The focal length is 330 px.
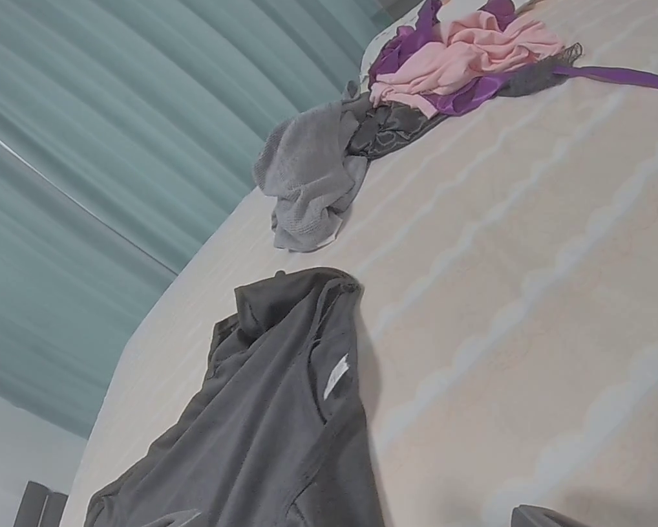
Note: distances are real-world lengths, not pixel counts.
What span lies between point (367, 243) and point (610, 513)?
0.964 ft

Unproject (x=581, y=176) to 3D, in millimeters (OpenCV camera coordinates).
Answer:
(170, -69, 199)

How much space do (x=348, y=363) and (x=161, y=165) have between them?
159.3cm

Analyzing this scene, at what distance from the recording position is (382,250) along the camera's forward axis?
12.22 inches

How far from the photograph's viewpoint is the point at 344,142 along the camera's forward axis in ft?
1.644

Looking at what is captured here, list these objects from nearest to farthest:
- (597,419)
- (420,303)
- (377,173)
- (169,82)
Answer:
(597,419) < (420,303) < (377,173) < (169,82)

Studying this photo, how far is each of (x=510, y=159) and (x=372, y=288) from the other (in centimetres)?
16.5

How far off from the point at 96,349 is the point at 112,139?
1.200 metres

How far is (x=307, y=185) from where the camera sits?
0.407 meters

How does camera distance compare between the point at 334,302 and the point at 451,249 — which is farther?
the point at 334,302

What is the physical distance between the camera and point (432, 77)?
41.8 cm

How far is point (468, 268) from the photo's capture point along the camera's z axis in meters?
0.218

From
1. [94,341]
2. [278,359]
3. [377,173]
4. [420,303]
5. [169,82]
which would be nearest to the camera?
[420,303]

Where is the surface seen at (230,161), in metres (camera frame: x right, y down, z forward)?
(-0.456, -0.482, 1.565)

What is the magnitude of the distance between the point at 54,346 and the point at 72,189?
981 millimetres

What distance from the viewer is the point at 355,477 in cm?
15.6

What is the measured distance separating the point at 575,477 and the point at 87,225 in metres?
1.947

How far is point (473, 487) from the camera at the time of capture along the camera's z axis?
117 millimetres

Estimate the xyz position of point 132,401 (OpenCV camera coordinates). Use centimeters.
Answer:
(-46.2, 29.3, 66.8)

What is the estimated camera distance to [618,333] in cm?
11.8

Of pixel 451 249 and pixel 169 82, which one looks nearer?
pixel 451 249

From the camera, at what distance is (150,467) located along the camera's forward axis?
34.6cm

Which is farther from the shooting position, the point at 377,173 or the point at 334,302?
the point at 377,173
